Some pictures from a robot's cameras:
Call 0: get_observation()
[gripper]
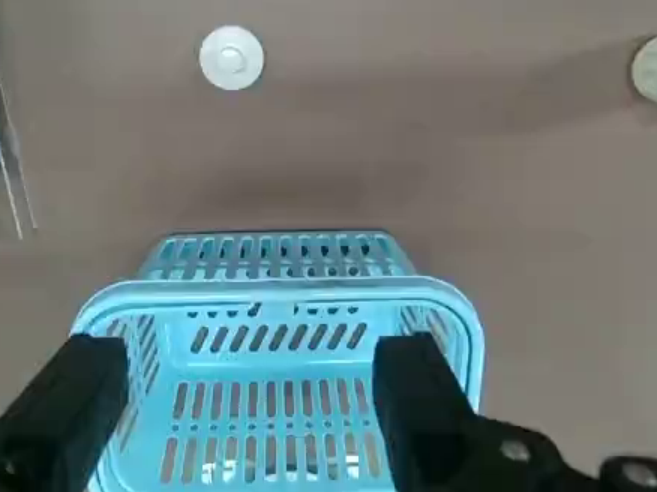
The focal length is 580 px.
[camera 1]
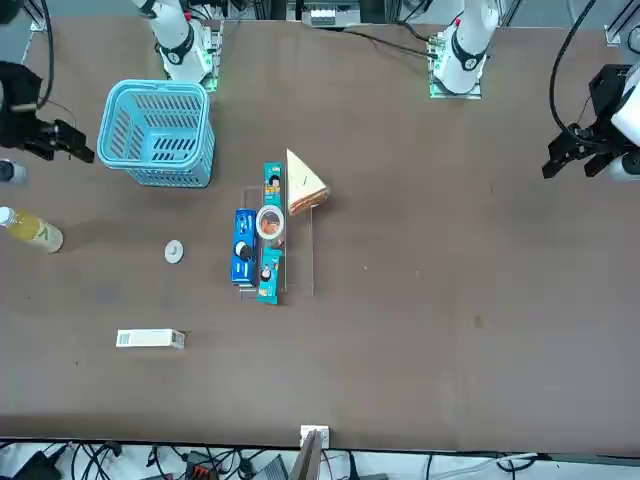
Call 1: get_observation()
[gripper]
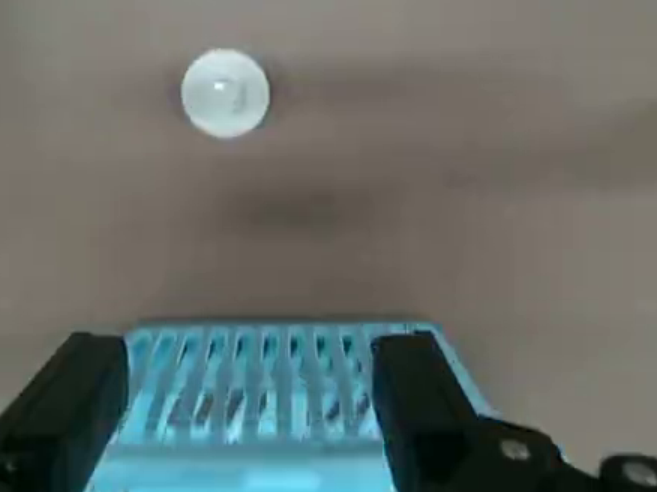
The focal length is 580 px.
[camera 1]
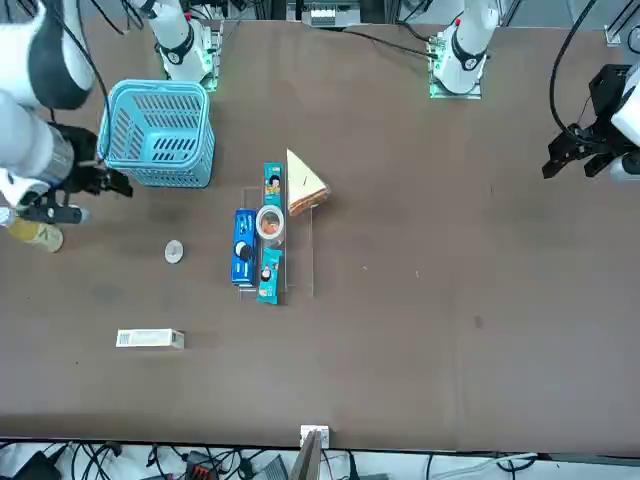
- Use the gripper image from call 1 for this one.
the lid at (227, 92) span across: 0.062 metres.
